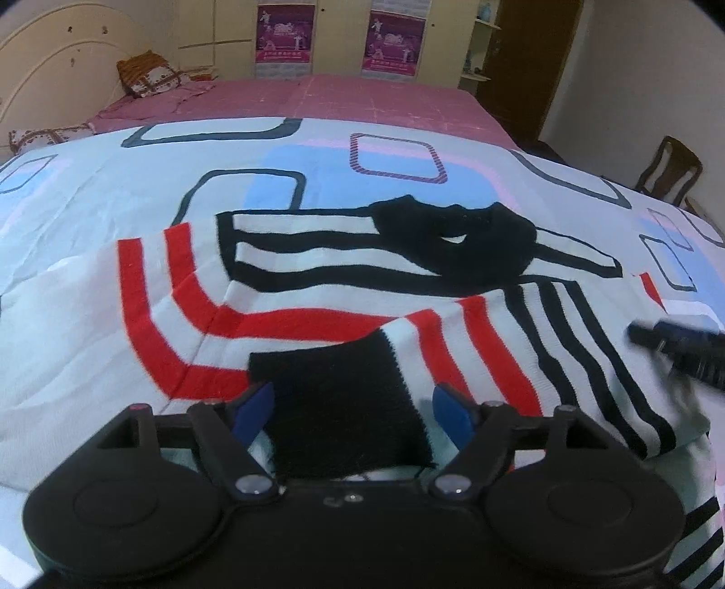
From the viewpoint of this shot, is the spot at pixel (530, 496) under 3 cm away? Nope.
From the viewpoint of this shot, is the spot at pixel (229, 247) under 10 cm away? Nope.
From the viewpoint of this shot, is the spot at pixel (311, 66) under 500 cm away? Yep.
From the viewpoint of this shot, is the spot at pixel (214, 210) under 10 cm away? Nope.
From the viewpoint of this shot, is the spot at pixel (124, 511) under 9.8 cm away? Yep.
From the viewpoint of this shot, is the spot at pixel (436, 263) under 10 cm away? Nope.
